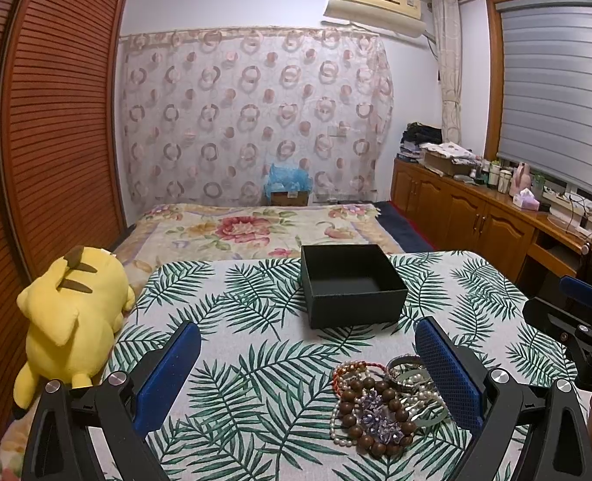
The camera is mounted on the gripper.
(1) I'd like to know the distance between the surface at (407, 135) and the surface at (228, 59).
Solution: 1653 mm
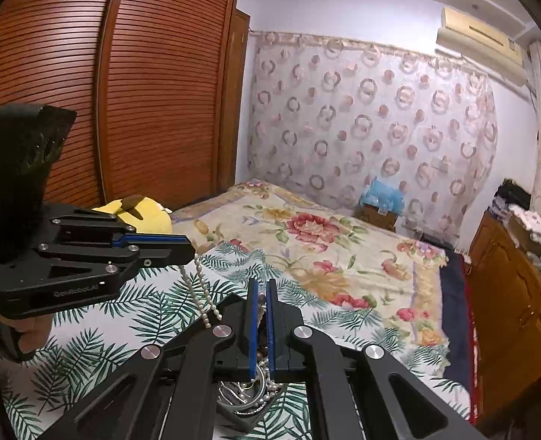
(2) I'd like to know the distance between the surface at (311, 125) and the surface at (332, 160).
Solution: 360 mm
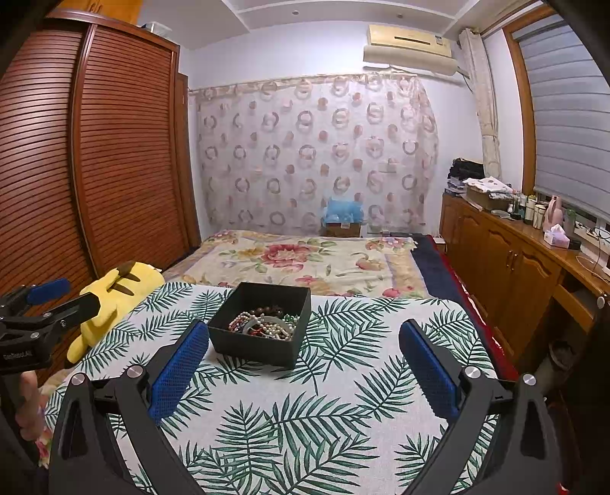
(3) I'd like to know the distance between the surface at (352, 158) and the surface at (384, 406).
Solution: 2060 mm
